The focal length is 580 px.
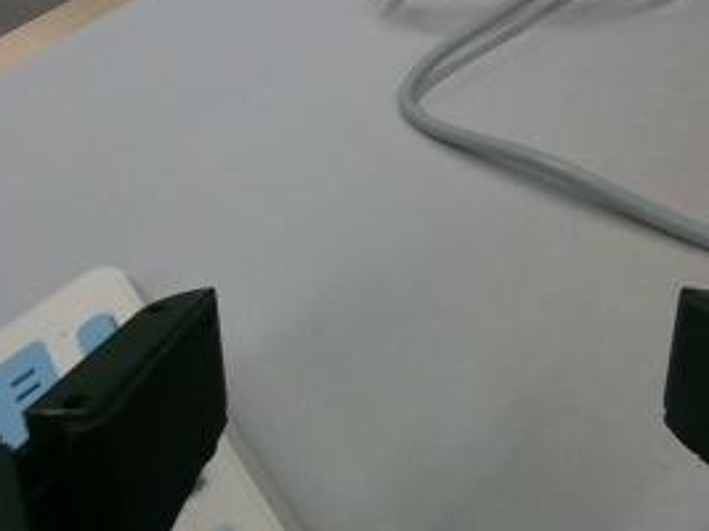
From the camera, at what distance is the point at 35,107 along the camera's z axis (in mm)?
332

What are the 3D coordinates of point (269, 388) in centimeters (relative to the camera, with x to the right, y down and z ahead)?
(-2.8, 4.2, 19.6)

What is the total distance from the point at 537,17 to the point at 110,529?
294 millimetres

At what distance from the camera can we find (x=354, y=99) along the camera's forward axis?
277 millimetres

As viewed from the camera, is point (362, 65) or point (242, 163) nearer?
point (242, 163)

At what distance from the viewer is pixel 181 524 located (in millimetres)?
141

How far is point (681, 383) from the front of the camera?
3.49 inches

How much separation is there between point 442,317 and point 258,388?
0.07 metres

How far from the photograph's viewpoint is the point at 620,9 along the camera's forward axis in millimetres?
277

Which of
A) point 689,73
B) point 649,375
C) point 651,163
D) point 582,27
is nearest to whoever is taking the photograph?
point 649,375

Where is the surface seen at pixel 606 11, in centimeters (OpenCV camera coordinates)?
(12.5, -12.6, 27.8)

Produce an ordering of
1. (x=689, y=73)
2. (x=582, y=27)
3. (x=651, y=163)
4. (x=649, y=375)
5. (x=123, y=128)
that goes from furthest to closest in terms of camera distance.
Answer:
(x=123, y=128), (x=582, y=27), (x=689, y=73), (x=651, y=163), (x=649, y=375)

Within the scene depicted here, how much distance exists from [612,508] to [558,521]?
1.5 centimetres

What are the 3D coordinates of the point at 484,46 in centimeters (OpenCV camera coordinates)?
(6.4, -10.7, 28.0)

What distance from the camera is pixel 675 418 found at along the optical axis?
0.09 m

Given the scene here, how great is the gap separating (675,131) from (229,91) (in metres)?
0.21

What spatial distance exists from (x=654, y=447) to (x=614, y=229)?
80 millimetres

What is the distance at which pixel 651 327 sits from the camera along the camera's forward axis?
0.18m

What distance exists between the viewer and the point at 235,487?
145 mm

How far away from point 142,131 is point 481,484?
23.6 centimetres

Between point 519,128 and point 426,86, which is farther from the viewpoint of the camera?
point 426,86

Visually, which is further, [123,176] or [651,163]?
[123,176]

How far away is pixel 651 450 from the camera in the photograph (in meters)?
0.16
